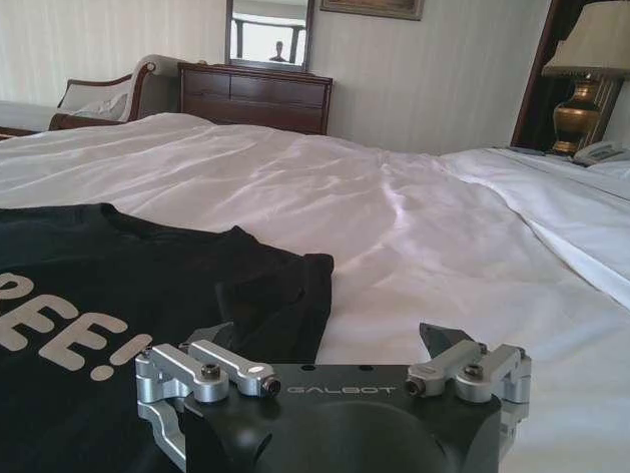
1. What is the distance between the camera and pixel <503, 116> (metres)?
Approximately 3.30 metres
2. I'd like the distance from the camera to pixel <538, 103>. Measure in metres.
Approximately 3.11 metres
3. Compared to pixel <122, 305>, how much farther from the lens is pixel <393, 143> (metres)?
Approximately 3.13 metres
